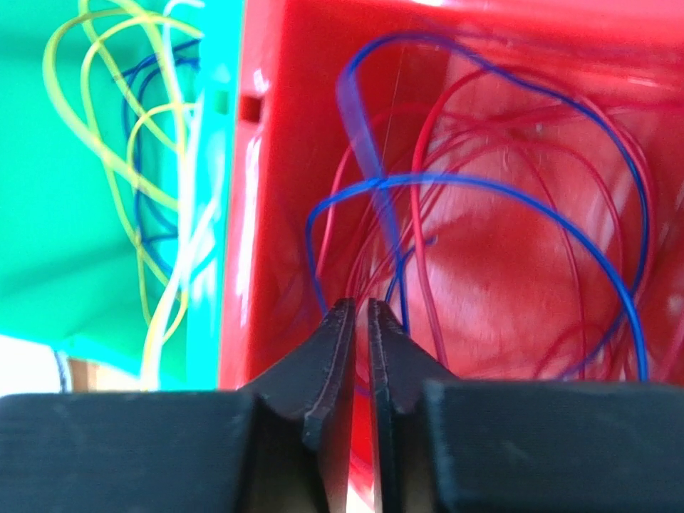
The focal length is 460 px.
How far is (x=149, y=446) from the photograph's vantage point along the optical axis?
0.106 feet

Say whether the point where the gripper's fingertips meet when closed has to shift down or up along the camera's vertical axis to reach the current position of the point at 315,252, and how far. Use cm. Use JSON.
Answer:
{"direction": "up", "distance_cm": 1.8}

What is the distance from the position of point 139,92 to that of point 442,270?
149mm

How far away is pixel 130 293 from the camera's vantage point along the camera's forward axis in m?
0.239

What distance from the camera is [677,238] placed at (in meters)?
0.138

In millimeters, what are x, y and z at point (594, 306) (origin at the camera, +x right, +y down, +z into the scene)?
(88, 17, 155)

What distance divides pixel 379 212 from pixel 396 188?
0.011 m

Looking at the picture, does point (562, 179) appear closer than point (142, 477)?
No

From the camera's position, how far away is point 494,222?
6.34 inches

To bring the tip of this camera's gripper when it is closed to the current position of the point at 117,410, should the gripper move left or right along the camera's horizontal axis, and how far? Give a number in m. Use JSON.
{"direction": "left", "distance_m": 0.022}

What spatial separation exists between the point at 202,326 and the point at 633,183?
137 millimetres

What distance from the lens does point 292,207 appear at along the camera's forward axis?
4.67 inches

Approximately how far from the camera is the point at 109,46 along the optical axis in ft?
0.591

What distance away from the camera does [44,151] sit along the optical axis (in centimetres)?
18.1

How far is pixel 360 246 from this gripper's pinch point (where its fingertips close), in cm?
3.2

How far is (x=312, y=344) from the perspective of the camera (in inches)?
4.02

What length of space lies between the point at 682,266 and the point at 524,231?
4.9 centimetres

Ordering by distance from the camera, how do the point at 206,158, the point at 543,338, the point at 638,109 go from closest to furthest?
1. the point at 206,158
2. the point at 638,109
3. the point at 543,338

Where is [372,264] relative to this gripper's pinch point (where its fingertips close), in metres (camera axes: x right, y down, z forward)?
(0.006, -0.013, 0.031)

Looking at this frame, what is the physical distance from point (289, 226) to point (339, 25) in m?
0.050

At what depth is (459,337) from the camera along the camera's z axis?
179 millimetres

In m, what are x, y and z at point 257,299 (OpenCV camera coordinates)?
(-0.021, 0.011, 0.119)

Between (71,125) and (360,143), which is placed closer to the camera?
(360,143)

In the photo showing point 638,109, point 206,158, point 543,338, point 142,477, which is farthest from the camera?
point 543,338

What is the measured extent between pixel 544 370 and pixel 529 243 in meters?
0.049

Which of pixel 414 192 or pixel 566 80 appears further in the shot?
pixel 414 192

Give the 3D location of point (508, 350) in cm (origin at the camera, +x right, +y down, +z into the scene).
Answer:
(6.4, 3.6, 17.2)
